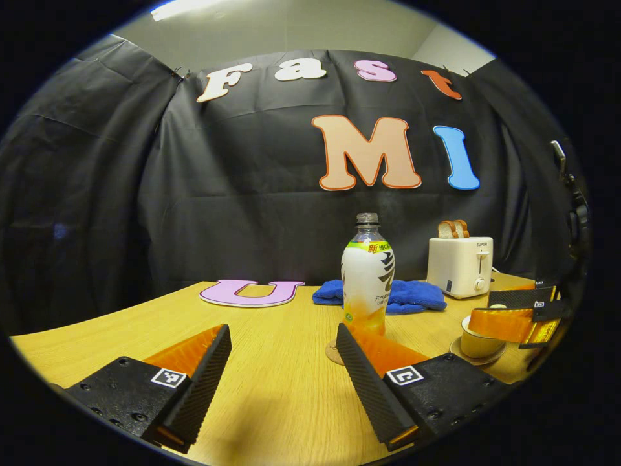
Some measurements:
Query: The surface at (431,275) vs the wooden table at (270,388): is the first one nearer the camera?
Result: No
